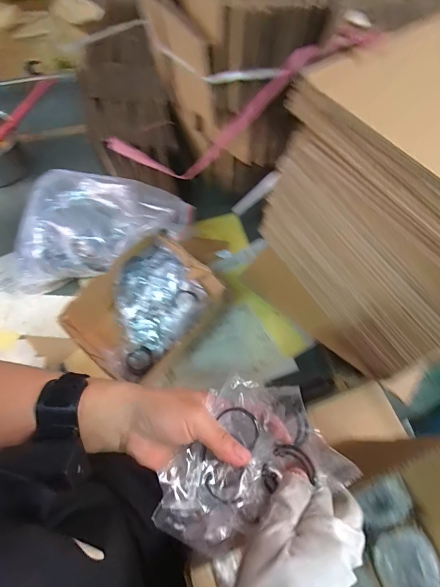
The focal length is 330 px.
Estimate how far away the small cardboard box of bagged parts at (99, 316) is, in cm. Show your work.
Edges: (65, 368), (219, 240)
Real size ≈ 32.3 cm
Apparent size = sqrt((219 - 65)^2 + (368 - 240)^2) = 200 px
Depth = focal length * real size / apparent size = 330 * 32.3 / 200 = 53.3 cm
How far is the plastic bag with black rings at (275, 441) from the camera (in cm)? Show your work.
Edges: (153, 522), (308, 419)
Real size ≈ 15.4 cm
Apparent size = sqrt((308 - 153)^2 + (522 - 419)^2) = 186 px
Depth = focal length * real size / apparent size = 330 * 15.4 / 186 = 27.3 cm
